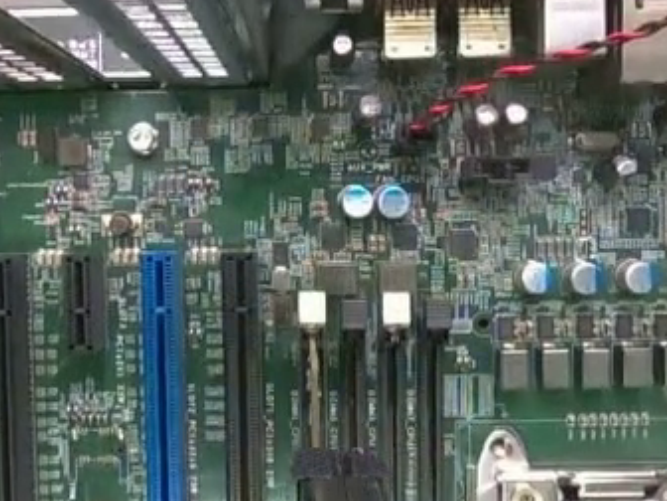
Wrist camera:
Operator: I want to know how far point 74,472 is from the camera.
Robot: around 20.9 centimetres
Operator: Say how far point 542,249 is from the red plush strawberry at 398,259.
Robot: red plush strawberry not found
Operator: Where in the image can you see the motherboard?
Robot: 60,146
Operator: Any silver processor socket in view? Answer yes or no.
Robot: yes
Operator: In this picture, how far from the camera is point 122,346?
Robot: around 20.8 centimetres
